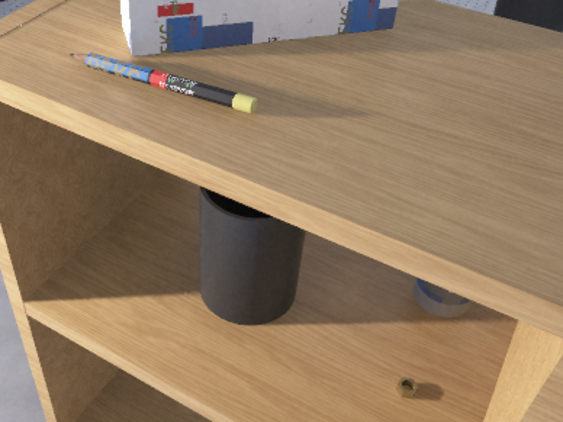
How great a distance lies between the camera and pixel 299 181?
0.30 m

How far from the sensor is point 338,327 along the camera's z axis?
51.7 cm

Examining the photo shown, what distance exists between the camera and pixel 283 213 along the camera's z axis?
1.002 ft

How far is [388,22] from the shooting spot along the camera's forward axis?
1.375ft

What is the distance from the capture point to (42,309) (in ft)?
1.64

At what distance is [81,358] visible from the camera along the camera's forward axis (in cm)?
62.7

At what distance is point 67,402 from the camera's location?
0.63m

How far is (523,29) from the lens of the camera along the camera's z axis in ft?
1.43

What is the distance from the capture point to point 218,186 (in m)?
0.32
